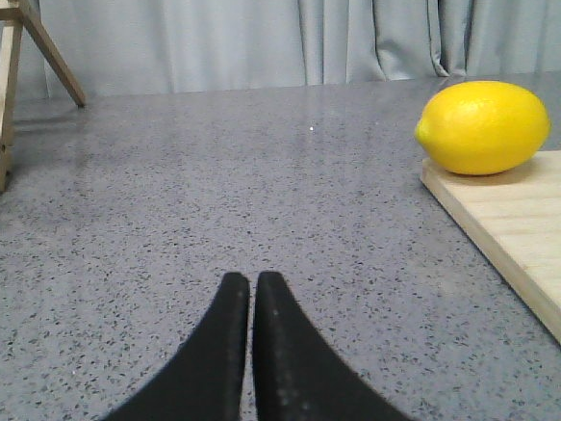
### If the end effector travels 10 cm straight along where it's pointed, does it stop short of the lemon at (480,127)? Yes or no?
Yes.

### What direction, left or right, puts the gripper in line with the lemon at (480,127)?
Right.

